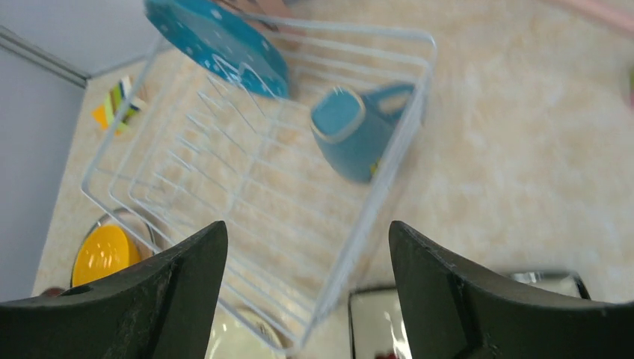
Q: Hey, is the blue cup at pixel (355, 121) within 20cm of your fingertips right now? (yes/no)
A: Yes.
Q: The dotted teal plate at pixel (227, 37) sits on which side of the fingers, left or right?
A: The dotted teal plate at pixel (227, 37)? left.
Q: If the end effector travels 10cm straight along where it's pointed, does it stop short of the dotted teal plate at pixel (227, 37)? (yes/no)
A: Yes.
